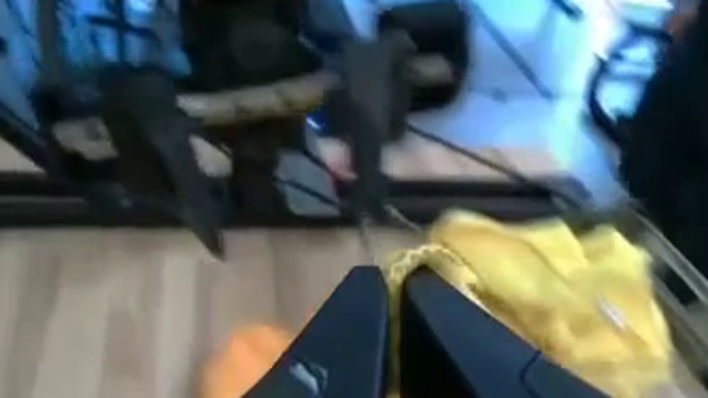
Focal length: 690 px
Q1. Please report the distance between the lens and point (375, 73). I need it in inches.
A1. 10.6

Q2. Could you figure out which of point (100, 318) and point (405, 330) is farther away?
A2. point (100, 318)

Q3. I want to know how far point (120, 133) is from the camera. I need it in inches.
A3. 10.4

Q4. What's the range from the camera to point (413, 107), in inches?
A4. 12.2

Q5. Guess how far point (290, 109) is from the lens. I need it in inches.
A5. 11.3

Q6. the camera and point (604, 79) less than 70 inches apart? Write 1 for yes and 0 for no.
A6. 0

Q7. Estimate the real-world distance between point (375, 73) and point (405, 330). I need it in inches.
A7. 7.4

